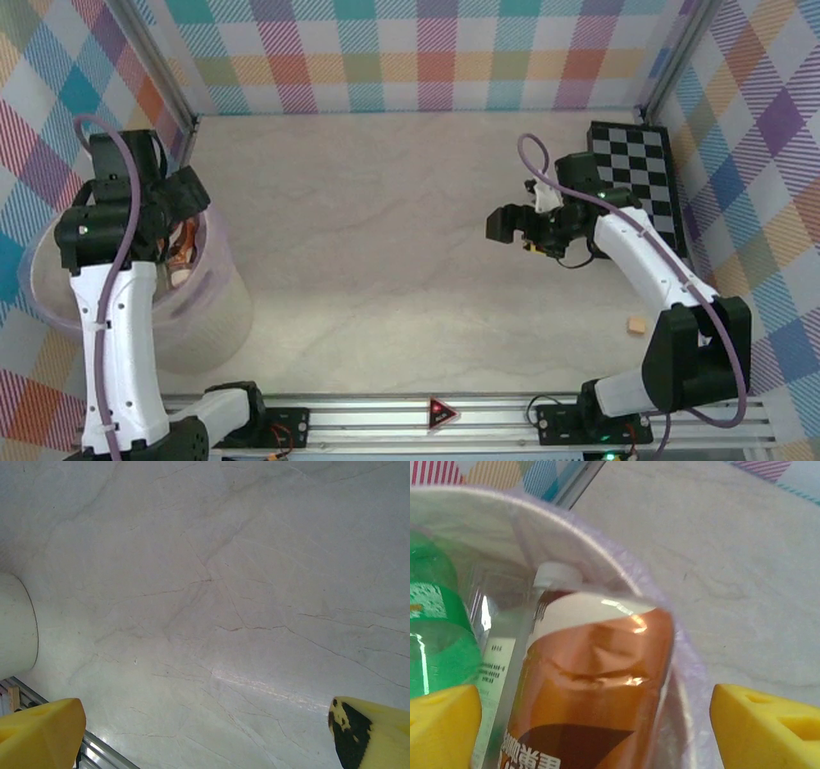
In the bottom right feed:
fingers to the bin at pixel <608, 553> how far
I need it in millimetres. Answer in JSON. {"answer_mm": 81}
